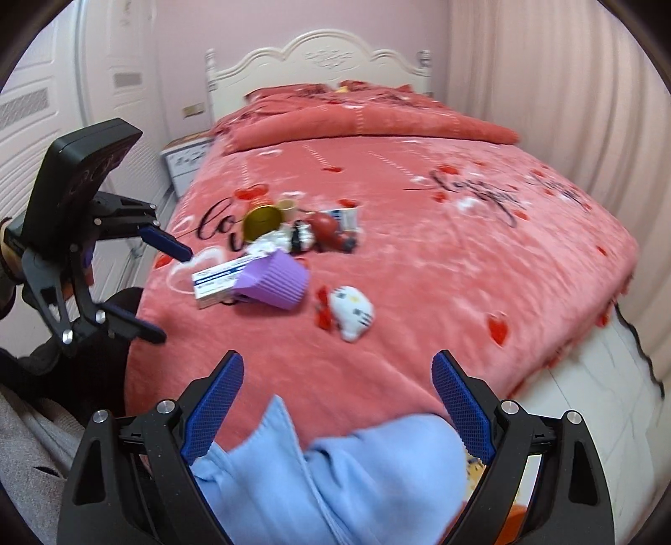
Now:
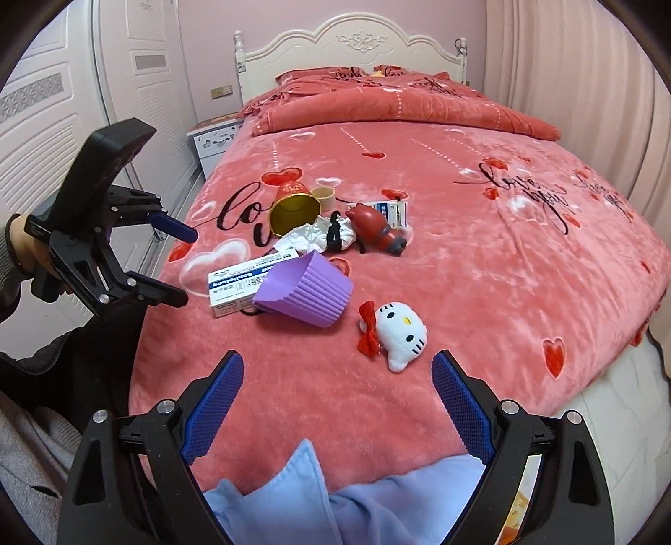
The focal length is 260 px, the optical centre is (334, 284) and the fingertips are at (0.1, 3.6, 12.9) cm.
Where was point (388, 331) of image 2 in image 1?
[340, 308]
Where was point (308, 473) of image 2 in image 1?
[280, 423]
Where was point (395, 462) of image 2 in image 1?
[355, 418]
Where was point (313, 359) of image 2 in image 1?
[280, 334]
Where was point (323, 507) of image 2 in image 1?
[296, 457]
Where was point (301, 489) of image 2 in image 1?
[276, 442]
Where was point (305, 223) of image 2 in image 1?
[272, 230]
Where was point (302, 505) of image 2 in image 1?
[279, 456]
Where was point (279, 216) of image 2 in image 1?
[249, 226]
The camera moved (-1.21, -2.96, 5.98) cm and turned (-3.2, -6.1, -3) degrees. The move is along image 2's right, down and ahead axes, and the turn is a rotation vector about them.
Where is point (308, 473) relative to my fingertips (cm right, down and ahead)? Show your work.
In image 1: (280, 423)
Lens distortion: too large to triangulate
Depth by eye ≈ 15.2 cm
Right of the camera ≈ -1.9 cm
Down from the camera ≈ 13.8 cm
From the fingertips = (right, down, depth) - fingertips = (-1.9, 13.8, 15.2) - (0.1, 3.6, 12.9) = (-2.0, 10.2, 2.3) cm
Between the fingers? no
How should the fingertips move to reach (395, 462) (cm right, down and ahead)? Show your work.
In image 1: (355, 418)
Lens distortion: too large to triangulate
Depth by eye ≈ 18.2 cm
Right of the camera ≈ 5.3 cm
Down from the camera ≈ 15.5 cm
From the fingertips = (right, down, depth) - fingertips = (5.3, 15.5, 18.2) - (0.1, 3.6, 12.9) = (5.2, 11.9, 5.3) cm
Between the fingers? no
